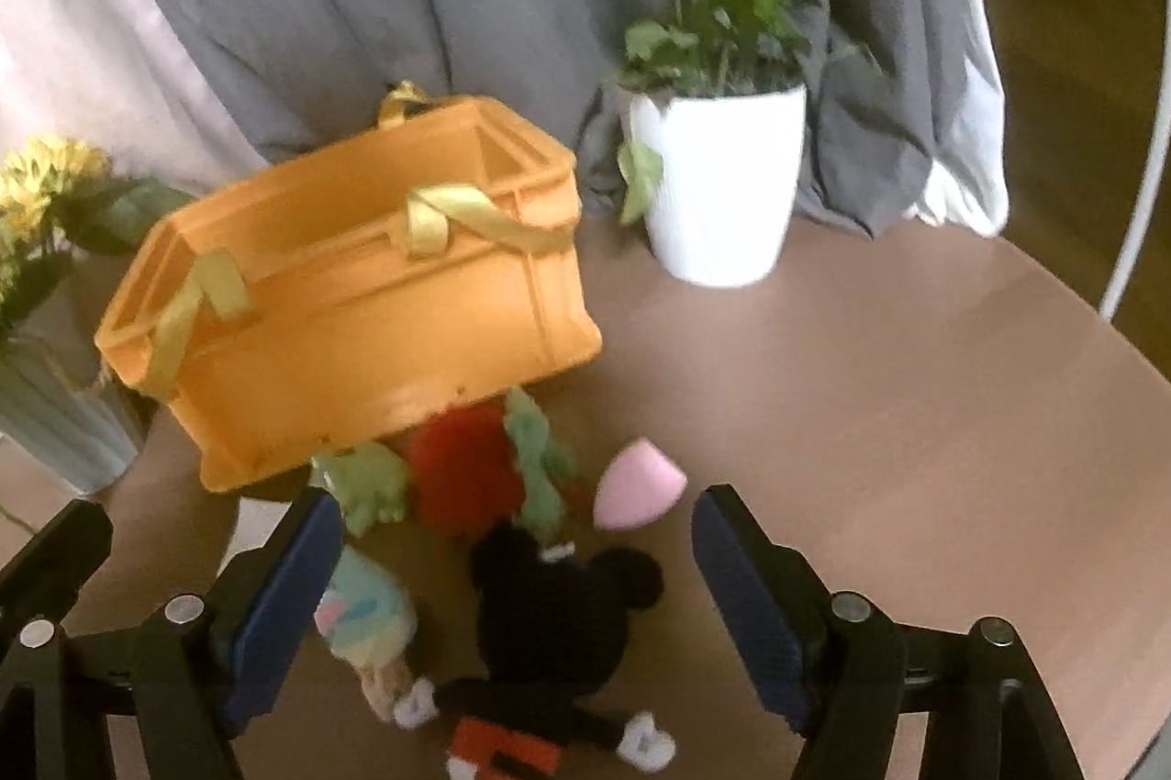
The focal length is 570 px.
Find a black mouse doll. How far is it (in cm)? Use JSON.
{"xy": [550, 616], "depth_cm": 20.3}
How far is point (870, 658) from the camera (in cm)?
5.7
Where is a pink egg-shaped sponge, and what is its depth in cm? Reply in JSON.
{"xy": [641, 484], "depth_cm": 26.2}
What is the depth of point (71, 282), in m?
0.313
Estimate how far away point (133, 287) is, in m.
0.300
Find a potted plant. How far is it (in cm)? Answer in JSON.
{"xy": [713, 111], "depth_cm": 30.7}
